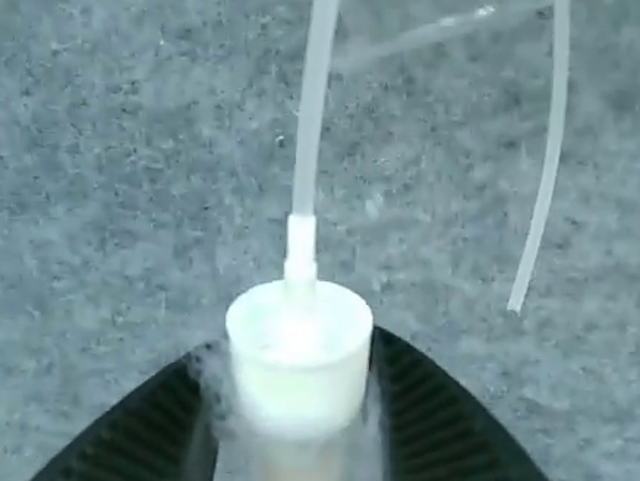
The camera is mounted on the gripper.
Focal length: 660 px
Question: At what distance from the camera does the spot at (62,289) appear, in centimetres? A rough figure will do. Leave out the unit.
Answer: 19

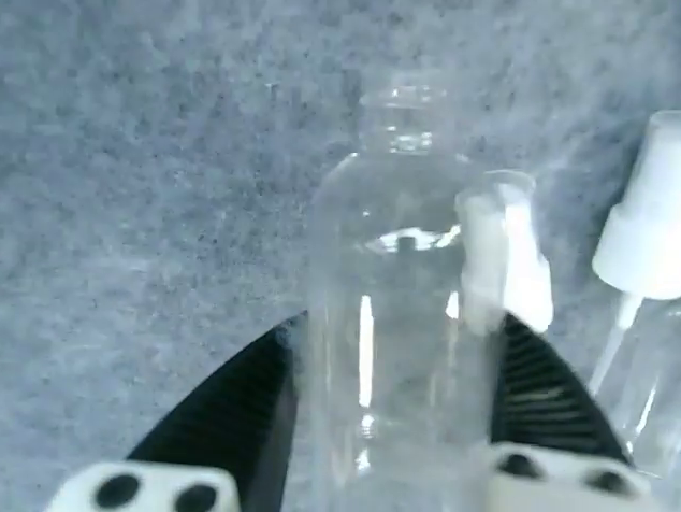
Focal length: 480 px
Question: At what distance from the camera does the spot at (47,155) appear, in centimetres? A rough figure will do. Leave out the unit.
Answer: 12

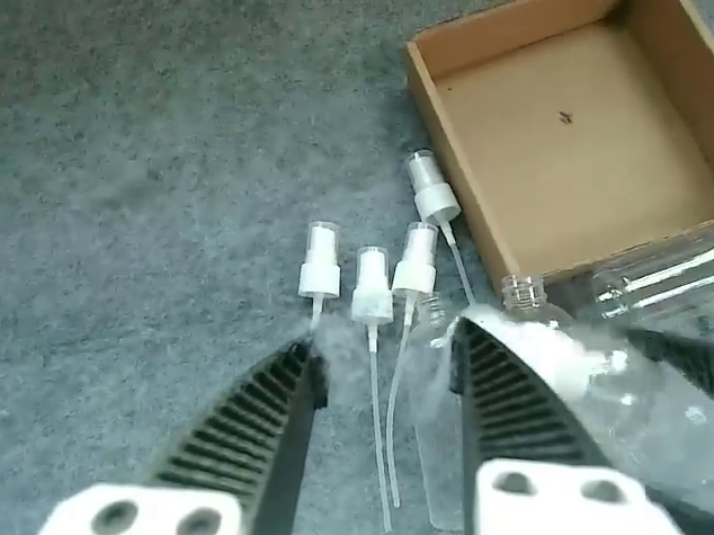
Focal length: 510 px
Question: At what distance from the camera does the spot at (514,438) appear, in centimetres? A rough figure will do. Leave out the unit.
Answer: 9

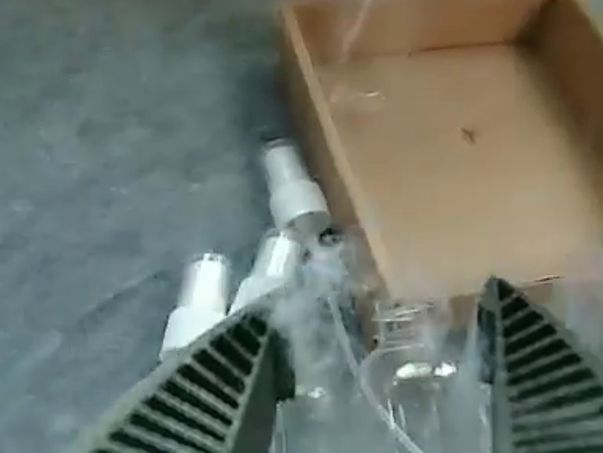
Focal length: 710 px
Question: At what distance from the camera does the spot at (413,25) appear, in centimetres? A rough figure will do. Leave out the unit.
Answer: 34

